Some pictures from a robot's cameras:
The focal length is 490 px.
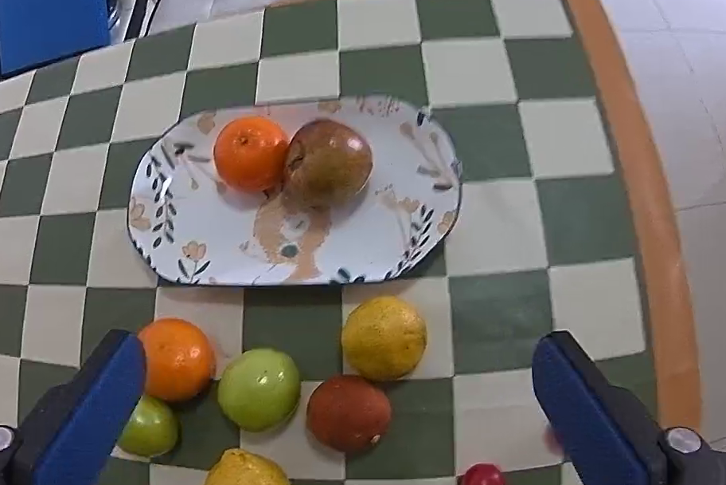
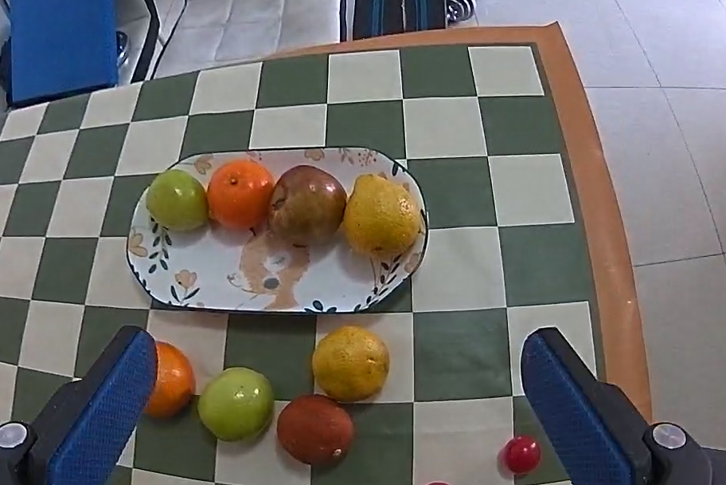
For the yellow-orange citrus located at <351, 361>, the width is 5.9cm.
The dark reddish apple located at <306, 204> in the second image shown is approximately 6.2cm in width.
